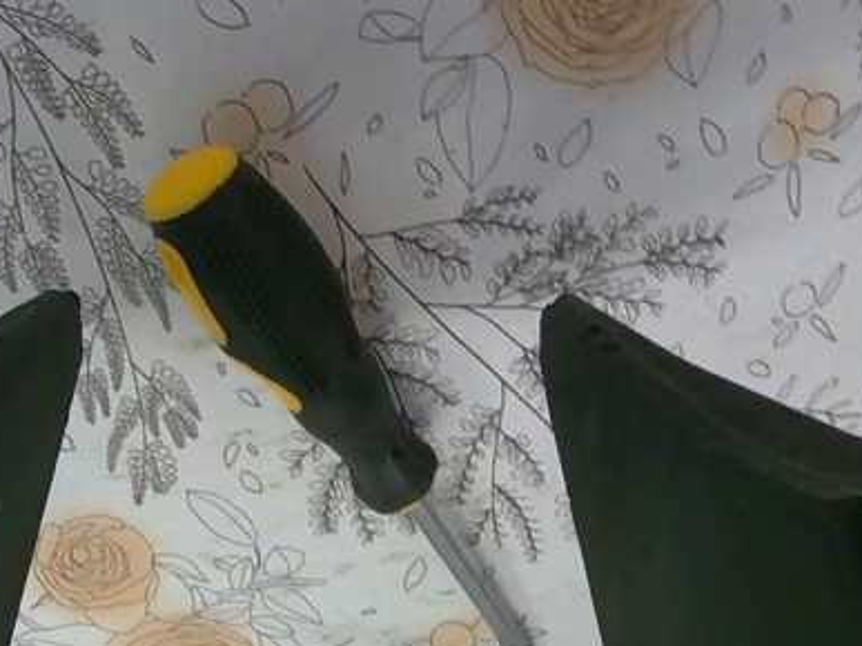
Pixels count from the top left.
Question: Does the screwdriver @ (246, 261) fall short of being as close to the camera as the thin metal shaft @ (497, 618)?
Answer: No

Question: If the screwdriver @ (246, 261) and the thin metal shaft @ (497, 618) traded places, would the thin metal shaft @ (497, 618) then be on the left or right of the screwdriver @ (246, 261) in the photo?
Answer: Left

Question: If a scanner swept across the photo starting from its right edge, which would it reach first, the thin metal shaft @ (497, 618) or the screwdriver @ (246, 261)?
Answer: The thin metal shaft

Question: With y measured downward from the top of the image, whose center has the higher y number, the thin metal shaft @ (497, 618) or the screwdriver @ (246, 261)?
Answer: The thin metal shaft

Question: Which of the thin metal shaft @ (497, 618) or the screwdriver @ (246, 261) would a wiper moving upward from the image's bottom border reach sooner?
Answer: The thin metal shaft

